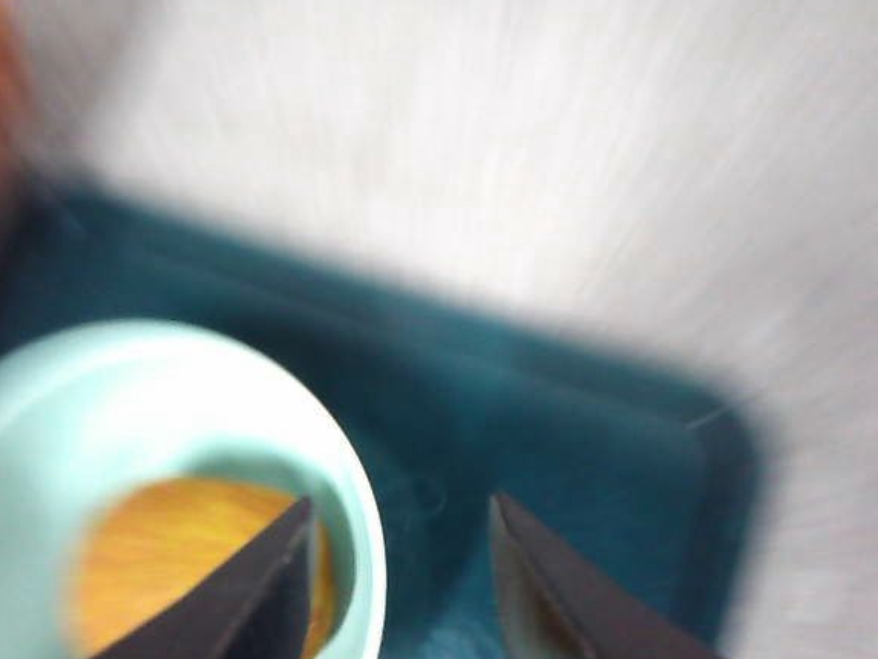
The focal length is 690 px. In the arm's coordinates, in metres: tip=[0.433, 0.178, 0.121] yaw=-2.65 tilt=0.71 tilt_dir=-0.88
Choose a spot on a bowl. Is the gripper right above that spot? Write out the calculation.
Bowl: at (92, 413)
Going straight down, the gripper lands at: (447, 544)
Gap right in the picture ≈ -0.094 m
Gap up in the picture ≈ 0.032 m
Picture right, in the arm's axes = (cos(yaw), sin(yaw)) = (cos(-2.65), sin(-2.65)) = (-0.882, -0.472)
Picture up, in the arm's axes = (-sin(yaw), cos(yaw)) = (0.472, -0.882)
Move = gap right · picture right + gap up · picture up = -0.094 · (-0.882, -0.472) + 0.032 · (0.472, -0.882) = (0.098, 0.016) m
New position = tip + move = (0.433, 0.178) + (0.098, 0.016) = (0.531, 0.194) m
Distance to move = √(0.098² + 0.016²) = 0.099 m
Lined up (within 0.02 m)? 0.099 ≥ 0.02, so no
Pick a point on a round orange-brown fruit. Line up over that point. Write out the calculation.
Round orange-brown fruit: at (158, 543)
Going straight down, the gripper lands at: (447, 544)
Gap right in the picture ≈ -0.070 m
Gap up in the picture ≈ -0.002 m
Picture right, in the arm's axes = (cos(yaw), sin(yaw)) = (cos(-2.65), sin(-2.65)) = (-0.882, -0.472)
Picture up, in the arm's axes = (-sin(yaw), cos(yaw)) = (0.472, -0.882)
Move = gap right · picture right + gap up · picture up = -0.070 · (-0.882, -0.472) + (-0.002) · (0.472, -0.882) = (0.061, 0.035) m
New position = tip + move = (0.433, 0.178) + (0.061, 0.035) = (0.494, 0.213) m
Distance to move = √(0.061² + 0.035²) = 0.070 m
Lined up already (within 0.02 m)? 0.070 ≥ 0.02, so no
